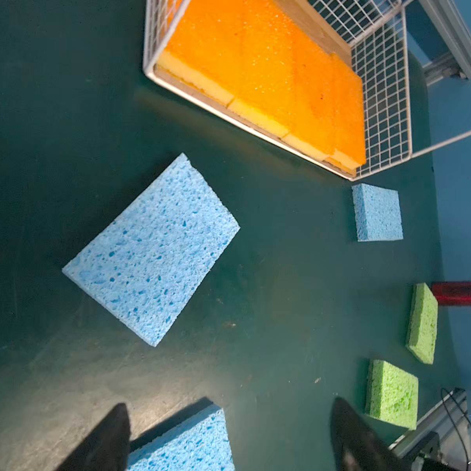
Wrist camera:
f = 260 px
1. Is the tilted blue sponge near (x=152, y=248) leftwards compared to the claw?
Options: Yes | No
Yes
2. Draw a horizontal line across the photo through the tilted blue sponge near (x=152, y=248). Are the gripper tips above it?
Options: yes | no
no
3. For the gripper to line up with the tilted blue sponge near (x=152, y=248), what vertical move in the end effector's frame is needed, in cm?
1.2 cm up
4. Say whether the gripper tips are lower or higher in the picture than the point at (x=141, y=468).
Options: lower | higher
higher
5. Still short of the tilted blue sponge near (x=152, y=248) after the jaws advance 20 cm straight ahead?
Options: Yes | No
No
